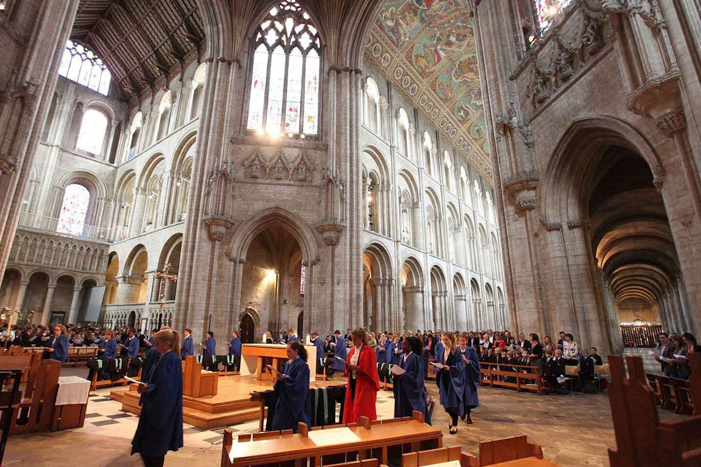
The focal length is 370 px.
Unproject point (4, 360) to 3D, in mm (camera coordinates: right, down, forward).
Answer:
(-2640, 963, 2707)

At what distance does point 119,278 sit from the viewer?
2012 cm

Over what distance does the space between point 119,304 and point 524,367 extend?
20.0m

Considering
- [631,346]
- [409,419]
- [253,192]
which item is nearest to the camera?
[409,419]

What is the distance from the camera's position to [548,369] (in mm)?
8561

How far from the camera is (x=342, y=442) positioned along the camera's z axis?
2.56 metres

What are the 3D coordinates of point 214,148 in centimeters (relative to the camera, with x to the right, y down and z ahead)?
(-565, -353, 1491)

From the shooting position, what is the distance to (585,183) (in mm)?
9816

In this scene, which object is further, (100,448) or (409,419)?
(100,448)

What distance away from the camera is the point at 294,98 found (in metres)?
17.2

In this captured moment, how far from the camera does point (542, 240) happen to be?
32.3 ft

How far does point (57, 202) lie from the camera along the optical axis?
20674mm

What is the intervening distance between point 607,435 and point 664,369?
13.0 ft

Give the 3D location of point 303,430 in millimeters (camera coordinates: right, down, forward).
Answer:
(-335, 1374, 2600)

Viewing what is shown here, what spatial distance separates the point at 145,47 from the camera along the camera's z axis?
22.1 meters

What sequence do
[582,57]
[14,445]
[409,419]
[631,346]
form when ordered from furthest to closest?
[631,346] → [582,57] → [14,445] → [409,419]

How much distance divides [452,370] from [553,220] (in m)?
6.01

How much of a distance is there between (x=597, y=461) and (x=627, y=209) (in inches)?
482

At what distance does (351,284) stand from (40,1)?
13.2m

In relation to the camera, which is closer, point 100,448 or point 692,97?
point 100,448

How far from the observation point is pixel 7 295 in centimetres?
1860

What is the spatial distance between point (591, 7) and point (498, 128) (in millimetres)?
3412

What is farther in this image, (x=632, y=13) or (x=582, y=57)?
(x=582, y=57)
